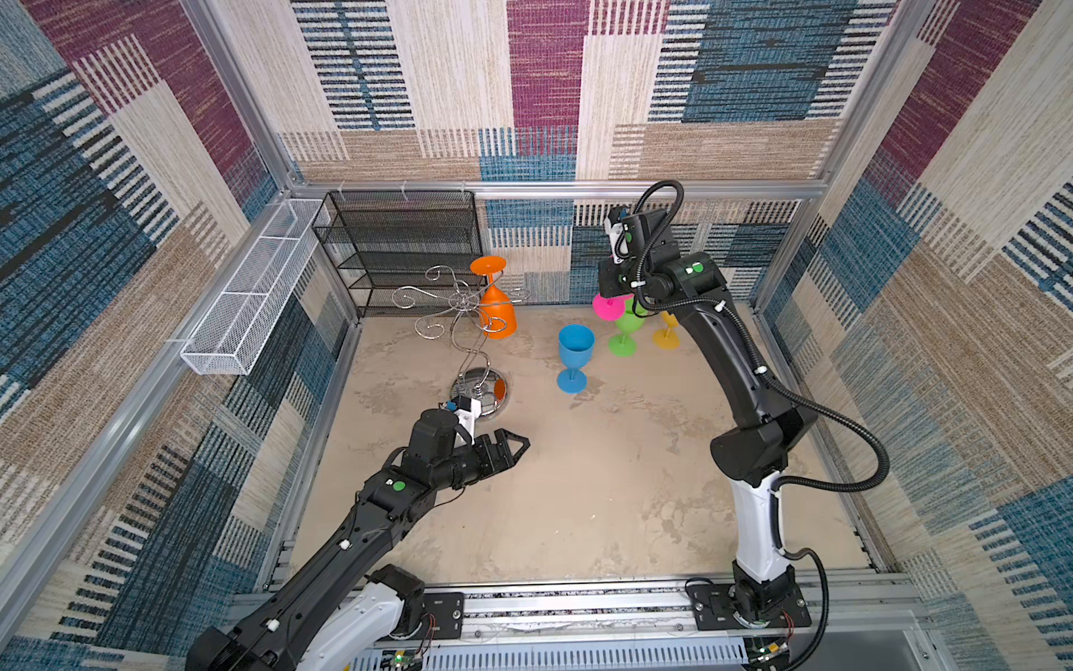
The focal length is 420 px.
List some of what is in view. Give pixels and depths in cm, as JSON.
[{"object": "orange plastic wine glass", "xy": [498, 316], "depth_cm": 93.6}, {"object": "aluminium front rail frame", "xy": [634, 628], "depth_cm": 73.7}, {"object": "chrome wire wine glass rack", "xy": [465, 305], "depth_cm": 79.7}, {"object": "black wire shelf rack", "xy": [394, 253], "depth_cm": 112.2}, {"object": "white wire mesh basket", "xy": [233, 335], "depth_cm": 71.8}]
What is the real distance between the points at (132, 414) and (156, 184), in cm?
34.1
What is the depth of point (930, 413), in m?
0.732
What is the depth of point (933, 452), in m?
0.731
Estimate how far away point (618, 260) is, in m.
0.729
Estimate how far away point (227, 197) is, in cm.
77.9
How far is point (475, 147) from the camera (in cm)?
90.9
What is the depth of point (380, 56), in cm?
77.0
